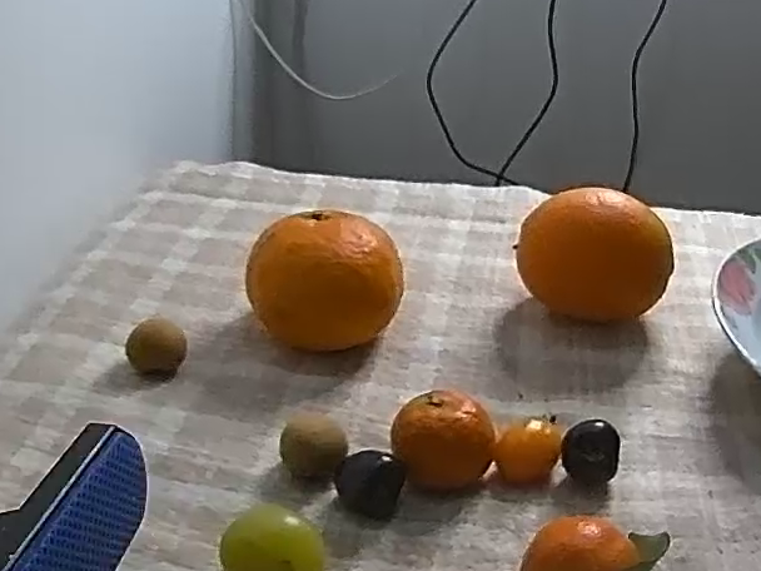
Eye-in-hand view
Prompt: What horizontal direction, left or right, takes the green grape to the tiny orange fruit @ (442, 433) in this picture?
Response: Right.

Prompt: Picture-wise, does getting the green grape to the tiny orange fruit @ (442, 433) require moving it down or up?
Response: Up.

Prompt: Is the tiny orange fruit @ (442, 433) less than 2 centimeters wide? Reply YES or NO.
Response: NO.

